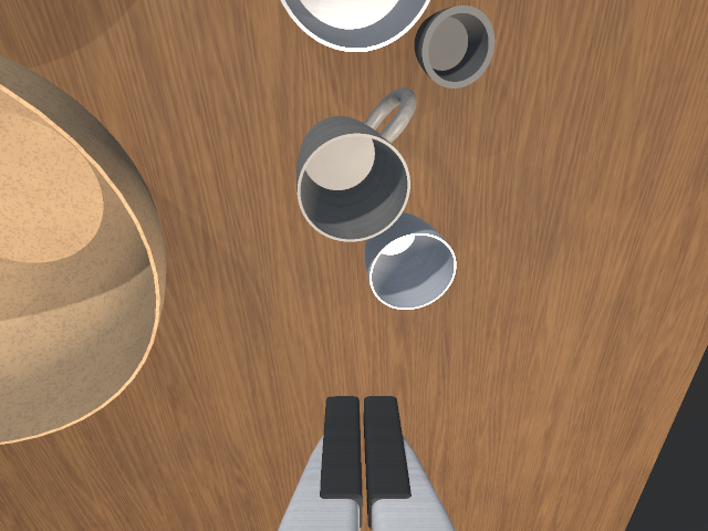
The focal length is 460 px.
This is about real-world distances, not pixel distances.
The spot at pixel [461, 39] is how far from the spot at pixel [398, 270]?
roughly 7 inches
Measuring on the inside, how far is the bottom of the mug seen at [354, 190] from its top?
roughly 3 inches
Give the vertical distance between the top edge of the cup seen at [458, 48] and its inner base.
roughly 1 inch
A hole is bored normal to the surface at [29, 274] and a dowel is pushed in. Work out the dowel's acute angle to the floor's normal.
roughly 42°
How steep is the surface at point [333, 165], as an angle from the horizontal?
roughly 0°
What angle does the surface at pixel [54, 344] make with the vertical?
roughly 31°
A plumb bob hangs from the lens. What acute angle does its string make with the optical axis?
roughly 32°
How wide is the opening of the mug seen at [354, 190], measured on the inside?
roughly 3 inches
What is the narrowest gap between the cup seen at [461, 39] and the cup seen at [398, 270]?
roughly 4 inches
